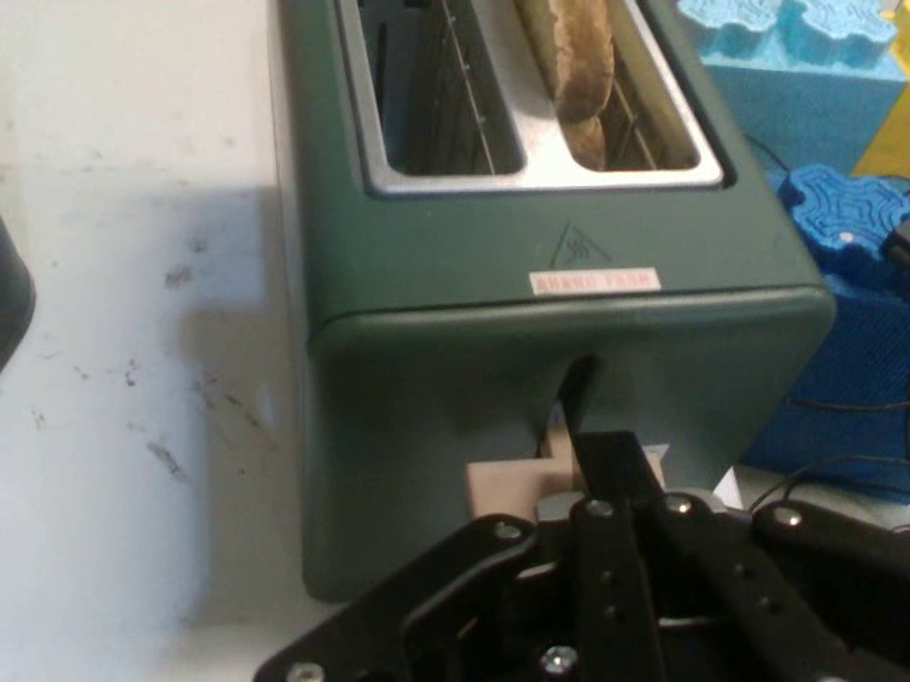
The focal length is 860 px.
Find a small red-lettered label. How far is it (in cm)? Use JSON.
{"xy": [593, 282], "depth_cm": 18.0}
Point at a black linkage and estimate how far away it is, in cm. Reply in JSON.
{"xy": [612, 569], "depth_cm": 11.7}
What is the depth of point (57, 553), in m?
0.28
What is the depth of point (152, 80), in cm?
44.1
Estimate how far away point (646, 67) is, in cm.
23.6
